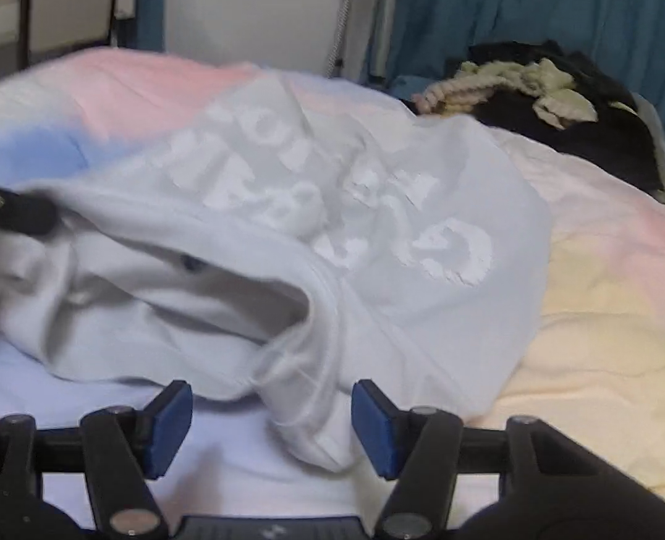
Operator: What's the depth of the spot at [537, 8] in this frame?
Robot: 124.6 cm
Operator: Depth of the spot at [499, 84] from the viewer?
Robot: 117.6 cm
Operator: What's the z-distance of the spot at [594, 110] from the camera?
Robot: 102.5 cm
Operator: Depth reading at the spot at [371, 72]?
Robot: 124.3 cm
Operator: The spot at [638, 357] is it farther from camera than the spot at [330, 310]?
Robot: yes
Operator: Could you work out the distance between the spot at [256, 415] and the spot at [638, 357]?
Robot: 27.3 cm
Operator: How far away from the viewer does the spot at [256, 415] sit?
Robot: 19.0 cm
